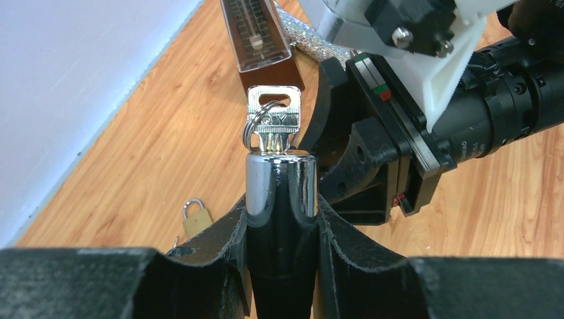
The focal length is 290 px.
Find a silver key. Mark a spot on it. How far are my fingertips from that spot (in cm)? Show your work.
Where the fingertips would meet: at (284, 195), depth ≈ 14.9 cm
Silver key: at (277, 126), depth ≈ 9.3 cm
Ahead = object depth − fingertip depth = 9.3 − 14.9 = -5.6 cm
Right of the fingertips ≈ -0.2 cm
Down from the fingertips ≈ -2.9 cm
Straight-line distance = √(ahead² + right² + down²) = √((-5.6)² + (-0.2)² + (-2.9)²) = 6.3 cm
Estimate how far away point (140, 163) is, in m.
0.455
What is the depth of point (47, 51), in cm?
43.4
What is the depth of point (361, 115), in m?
0.155
